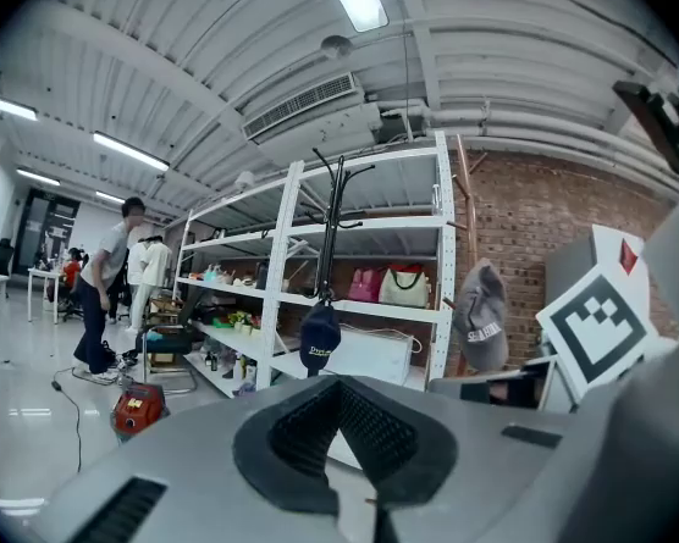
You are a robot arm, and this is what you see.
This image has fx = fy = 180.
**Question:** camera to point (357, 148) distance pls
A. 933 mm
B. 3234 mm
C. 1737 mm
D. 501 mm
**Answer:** C

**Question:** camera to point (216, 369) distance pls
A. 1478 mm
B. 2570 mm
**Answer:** A

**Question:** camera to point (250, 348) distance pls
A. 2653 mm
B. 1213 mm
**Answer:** B

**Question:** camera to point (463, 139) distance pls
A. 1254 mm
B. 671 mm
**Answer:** A

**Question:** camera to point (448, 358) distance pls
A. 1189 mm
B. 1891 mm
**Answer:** A

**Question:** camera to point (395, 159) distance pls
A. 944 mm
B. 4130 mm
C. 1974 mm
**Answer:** A

